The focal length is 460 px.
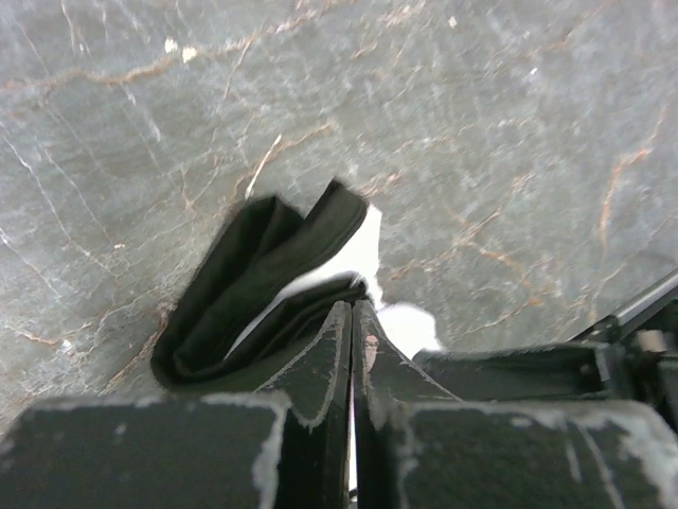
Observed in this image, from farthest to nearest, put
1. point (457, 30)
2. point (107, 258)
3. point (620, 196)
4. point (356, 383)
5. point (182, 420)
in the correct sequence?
point (620, 196), point (457, 30), point (107, 258), point (356, 383), point (182, 420)

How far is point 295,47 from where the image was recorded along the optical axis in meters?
0.214

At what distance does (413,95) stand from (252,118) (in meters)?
0.097

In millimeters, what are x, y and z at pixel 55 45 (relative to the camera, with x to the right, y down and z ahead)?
(-100, -74, 165)

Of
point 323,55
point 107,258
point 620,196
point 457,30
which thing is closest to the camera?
point 107,258

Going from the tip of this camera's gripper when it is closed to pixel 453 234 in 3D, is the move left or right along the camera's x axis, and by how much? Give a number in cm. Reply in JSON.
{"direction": "right", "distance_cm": 6.3}

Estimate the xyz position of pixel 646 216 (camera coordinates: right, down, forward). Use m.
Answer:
(0.274, -0.033, 0.392)

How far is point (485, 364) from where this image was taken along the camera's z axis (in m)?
0.202

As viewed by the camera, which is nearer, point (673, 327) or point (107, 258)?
point (107, 258)

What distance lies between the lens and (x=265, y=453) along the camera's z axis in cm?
3.1

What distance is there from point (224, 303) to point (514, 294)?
19.1 centimetres

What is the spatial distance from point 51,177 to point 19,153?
1.2 centimetres

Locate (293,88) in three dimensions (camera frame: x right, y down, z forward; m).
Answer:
(-0.021, -0.077, 0.213)

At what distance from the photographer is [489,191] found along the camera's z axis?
0.282 m

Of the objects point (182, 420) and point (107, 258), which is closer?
point (182, 420)

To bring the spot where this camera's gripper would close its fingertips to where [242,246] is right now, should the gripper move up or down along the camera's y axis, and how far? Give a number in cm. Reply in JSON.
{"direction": "up", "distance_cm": 2.2}

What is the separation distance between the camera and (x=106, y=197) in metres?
0.172

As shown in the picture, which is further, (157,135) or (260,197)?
(260,197)

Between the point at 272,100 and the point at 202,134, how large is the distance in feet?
0.121

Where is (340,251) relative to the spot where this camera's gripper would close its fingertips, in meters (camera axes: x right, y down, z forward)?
(-0.004, -0.020, 0.066)

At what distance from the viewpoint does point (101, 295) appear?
170 millimetres

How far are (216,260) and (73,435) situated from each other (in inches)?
6.38

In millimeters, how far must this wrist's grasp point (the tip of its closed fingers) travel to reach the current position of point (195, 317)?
73

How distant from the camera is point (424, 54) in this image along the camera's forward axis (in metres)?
0.257

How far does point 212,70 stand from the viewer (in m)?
0.193

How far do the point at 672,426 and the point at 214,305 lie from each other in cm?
17.3

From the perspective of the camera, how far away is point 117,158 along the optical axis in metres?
0.174
